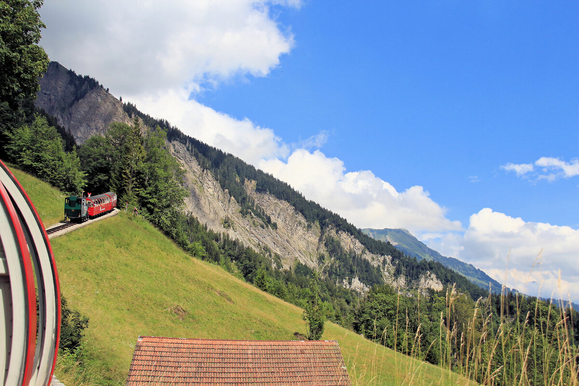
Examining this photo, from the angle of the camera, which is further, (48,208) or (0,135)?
(0,135)

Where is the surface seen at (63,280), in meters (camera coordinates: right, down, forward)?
(-15.56, 6.04, 20.59)

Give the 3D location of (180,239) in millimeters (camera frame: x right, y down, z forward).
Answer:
(-17155, 7341, 47062)

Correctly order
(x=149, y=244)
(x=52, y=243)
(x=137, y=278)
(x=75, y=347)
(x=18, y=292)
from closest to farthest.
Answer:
(x=18, y=292), (x=75, y=347), (x=52, y=243), (x=137, y=278), (x=149, y=244)

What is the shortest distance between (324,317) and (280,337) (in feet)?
17.7

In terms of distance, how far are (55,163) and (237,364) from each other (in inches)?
1398

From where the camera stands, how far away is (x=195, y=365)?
604 inches

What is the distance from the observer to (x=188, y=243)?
171 feet

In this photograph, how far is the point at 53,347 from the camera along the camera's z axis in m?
4.26

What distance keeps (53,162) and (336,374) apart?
130ft

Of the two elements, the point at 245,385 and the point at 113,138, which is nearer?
the point at 245,385

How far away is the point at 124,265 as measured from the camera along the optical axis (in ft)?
92.1

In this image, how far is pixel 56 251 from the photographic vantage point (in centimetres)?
2278

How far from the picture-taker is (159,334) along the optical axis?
73.8ft

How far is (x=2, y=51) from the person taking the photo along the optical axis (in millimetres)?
15227

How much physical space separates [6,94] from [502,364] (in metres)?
25.7

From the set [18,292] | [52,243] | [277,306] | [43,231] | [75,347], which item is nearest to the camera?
[18,292]

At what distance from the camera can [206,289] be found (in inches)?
1347

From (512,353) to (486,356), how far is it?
277mm

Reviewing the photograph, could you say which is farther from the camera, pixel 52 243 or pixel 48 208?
pixel 48 208

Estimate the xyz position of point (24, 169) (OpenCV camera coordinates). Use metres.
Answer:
(-31.64, -2.85, 35.62)

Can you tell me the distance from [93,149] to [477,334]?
56.0 m

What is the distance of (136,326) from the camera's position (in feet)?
70.2
